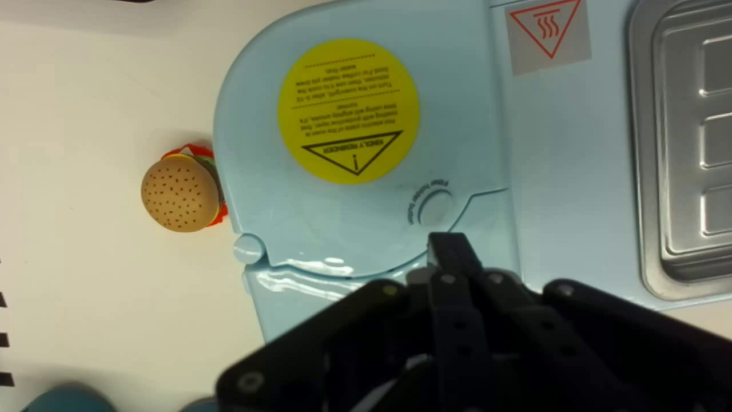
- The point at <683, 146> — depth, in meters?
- The camera is 0.196 m from the point at <683, 146>.
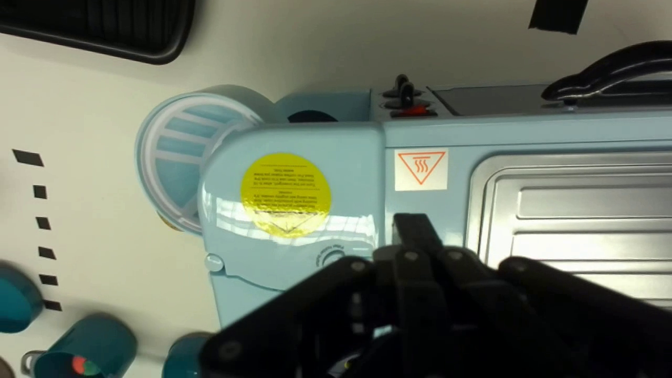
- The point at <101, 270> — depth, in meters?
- The camera is 0.566 m from the point at <101, 270>.
